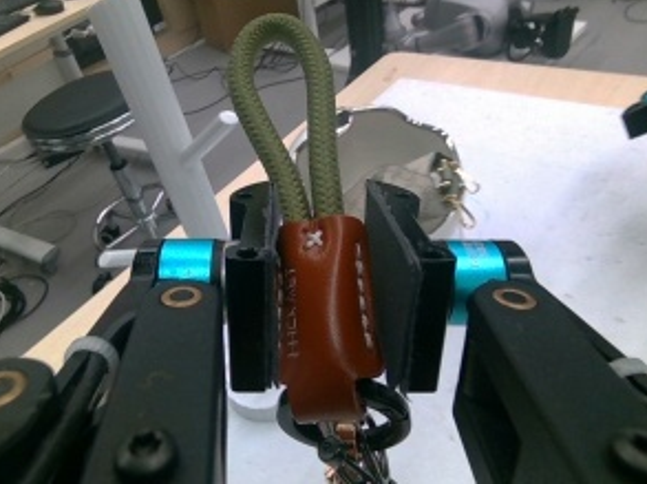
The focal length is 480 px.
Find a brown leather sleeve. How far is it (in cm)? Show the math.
Pixel: (332, 356)
Opposite edges: (329, 217), (333, 421)
Apparent span = sqrt((333 - 329)^2 + (421 - 217)^2) = 204 px
True span ≈ 3.8 cm
Distance from the camera = focal length * true span / apparent span = 480 * 3.8 / 204 = 8.9 cm
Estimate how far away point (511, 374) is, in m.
0.061
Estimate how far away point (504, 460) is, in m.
0.068
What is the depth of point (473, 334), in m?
0.075
